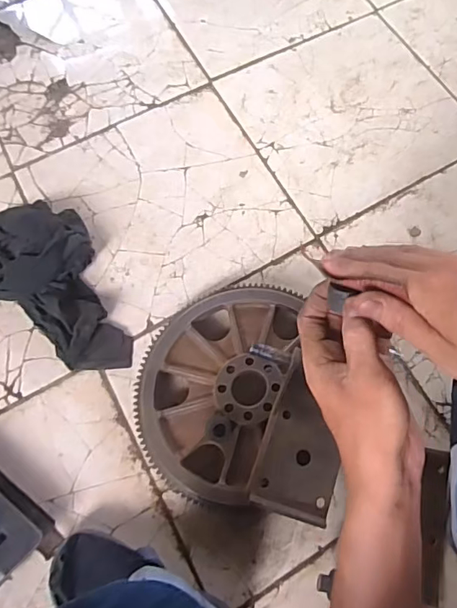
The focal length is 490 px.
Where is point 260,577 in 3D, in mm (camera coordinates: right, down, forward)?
(49, 357, 677)

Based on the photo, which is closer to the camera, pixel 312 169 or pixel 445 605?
pixel 445 605

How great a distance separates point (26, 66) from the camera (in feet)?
3.422

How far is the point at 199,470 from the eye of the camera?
2.444 ft

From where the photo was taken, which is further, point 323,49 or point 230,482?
point 323,49

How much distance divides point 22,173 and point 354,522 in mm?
885

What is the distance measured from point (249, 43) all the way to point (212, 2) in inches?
5.59

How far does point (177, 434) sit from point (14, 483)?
22.7cm

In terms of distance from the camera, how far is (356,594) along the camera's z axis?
30.2 cm

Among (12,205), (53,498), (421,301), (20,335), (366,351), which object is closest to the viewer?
(421,301)

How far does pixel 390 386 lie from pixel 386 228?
1.937ft

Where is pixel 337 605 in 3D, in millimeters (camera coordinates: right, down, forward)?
(70, 185, 310)

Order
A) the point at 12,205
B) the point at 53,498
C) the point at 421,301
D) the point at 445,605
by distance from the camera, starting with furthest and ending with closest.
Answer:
the point at 12,205 → the point at 53,498 → the point at 445,605 → the point at 421,301

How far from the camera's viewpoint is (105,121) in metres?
0.980

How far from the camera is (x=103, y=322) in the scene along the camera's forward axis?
2.694 feet

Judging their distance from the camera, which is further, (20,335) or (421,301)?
(20,335)

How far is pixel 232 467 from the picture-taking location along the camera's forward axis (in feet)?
2.279

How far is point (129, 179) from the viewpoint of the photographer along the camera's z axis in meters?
0.932

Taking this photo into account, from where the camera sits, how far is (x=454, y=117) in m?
0.876

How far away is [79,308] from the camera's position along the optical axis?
0.809 metres

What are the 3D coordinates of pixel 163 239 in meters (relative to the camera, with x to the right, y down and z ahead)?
(-0.104, -0.116, 0.873)

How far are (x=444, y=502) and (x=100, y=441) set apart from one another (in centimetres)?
50.0

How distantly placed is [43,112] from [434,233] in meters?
0.785
